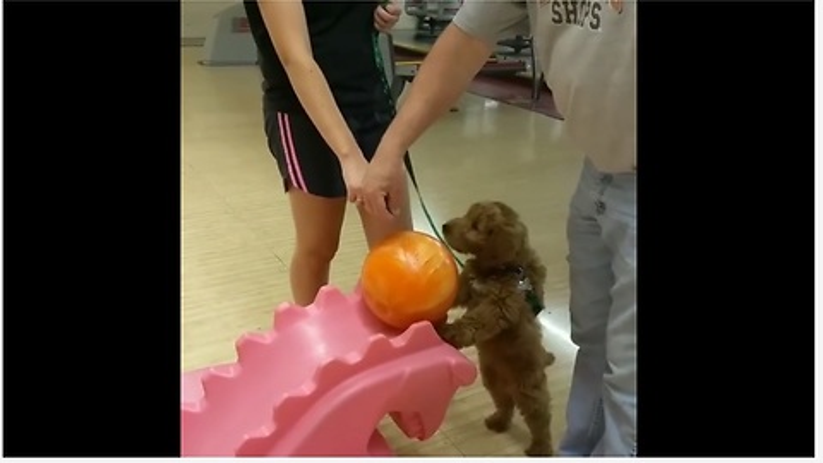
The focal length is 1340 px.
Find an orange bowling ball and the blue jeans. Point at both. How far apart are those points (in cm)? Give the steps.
Orange bowling ball: pixel (408, 280), depth ≈ 291.0 cm
Blue jeans: pixel (604, 318), depth ≈ 283.8 cm
Gap across the image ≈ 42.0 cm
Depth gap = 291.0 − 283.8 = 7.2 cm
Straight-line distance = √(gap across the image² + depth gap²) = √(42.0² + 7.2²) = 42.6 cm
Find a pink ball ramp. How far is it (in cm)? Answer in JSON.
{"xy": [321, 386], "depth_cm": 284.6}
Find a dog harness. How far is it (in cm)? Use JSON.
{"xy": [525, 287], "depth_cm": 308.6}
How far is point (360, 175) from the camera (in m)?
2.954
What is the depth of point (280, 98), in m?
3.210
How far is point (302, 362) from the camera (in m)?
2.950
